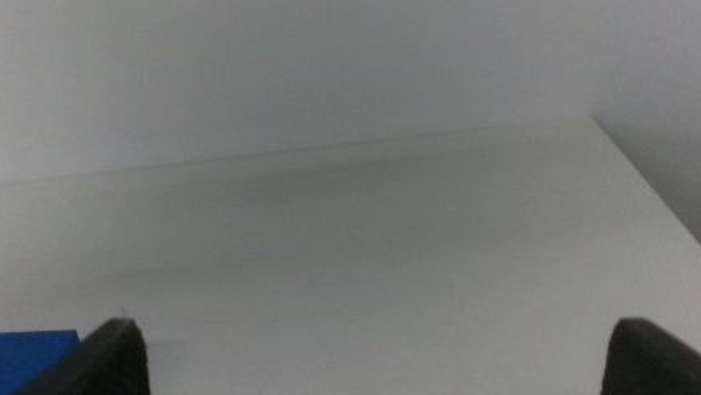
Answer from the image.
**Of the two, the surface at (386,27) and the surface at (305,323), which one is farther back? Use a full sentence.**
Of the surface at (386,27) and the surface at (305,323), the one farther from the camera is the surface at (386,27).

**Report the depth value at the surface at (677,22). I need it in millimeters. Use a full sentence.**
Looking through the camera, the surface at (677,22) is about 613 mm away.

**What depth would a depth sensor at the camera report for the surface at (199,81)? I need it in millimeters. Use a full sentence.**
From where the picture was taken, the surface at (199,81) is about 619 mm away.

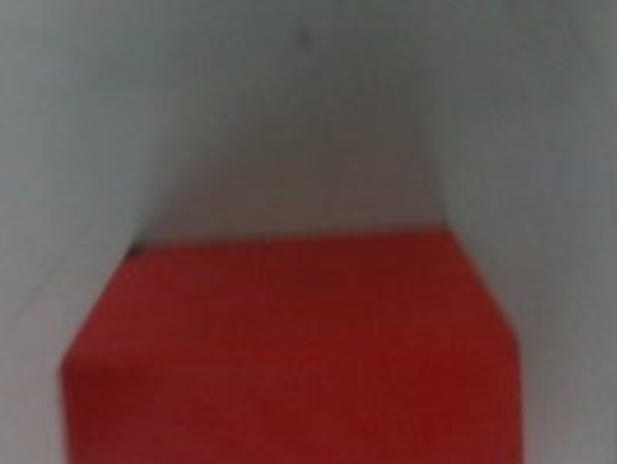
**Of the two, the surface at (362,59) and the surface at (459,425), which one is farther back? Use a full sentence.**
Of the surface at (362,59) and the surface at (459,425), the one farther from the camera is the surface at (362,59).

**Report the depth value at the surface at (229,362). I need it in millimeters. Use a full sentence.**
Looking through the camera, the surface at (229,362) is about 113 mm away.

**What depth would a depth sensor at the camera report for the surface at (520,444)? I need it in millimeters. Use a full sentence.**
From where the picture was taken, the surface at (520,444) is about 148 mm away.

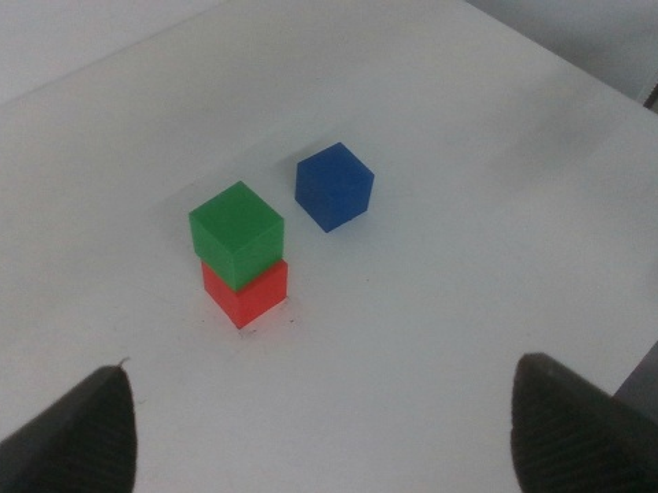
**Of the two, the surface at (428,59) and the surface at (602,403), which one is farther back? Use a full sentence.**
Of the surface at (428,59) and the surface at (602,403), the one farther from the camera is the surface at (428,59).

**Report the depth value at the surface at (225,256). I need it in millimeters. Use a full sentence.**
Looking through the camera, the surface at (225,256) is about 439 mm away.

**What depth would a depth sensor at the camera report for the surface at (233,277)? I need it in millimeters. Use a full sentence.**
From where the picture was taken, the surface at (233,277) is about 453 mm away.

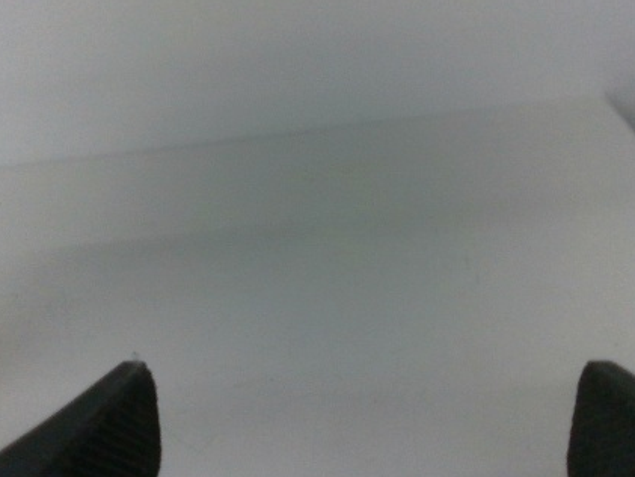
**Of the two, the surface at (293,317) and the surface at (205,98), which one is farther back? Use a full sentence.**
Of the surface at (293,317) and the surface at (205,98), the one farther from the camera is the surface at (205,98).

**Report the depth value at the surface at (447,352). I need it in millimeters. Use a full sentence.**
Looking through the camera, the surface at (447,352) is about 366 mm away.

**What depth would a depth sensor at the camera report for the surface at (303,310)? I need it in millimeters. Use a full sentence.**
From where the picture was taken, the surface at (303,310) is about 414 mm away.

